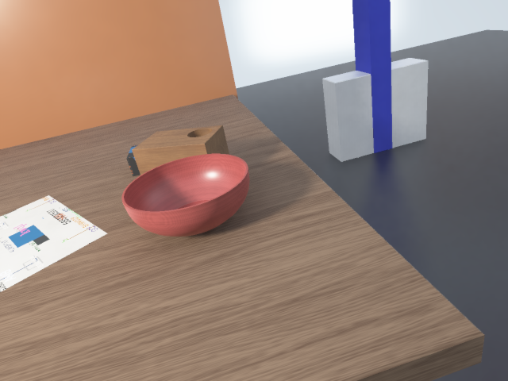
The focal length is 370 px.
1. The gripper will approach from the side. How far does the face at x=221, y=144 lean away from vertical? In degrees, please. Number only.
0
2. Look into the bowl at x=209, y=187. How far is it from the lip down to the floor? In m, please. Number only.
0.048
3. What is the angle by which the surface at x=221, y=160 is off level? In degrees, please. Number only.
86
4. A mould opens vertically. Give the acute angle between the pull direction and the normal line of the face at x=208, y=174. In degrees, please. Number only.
63
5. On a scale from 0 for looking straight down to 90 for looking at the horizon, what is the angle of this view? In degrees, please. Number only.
64
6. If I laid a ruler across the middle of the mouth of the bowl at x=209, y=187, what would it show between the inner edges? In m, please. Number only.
0.134
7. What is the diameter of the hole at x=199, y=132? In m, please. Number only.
0.035
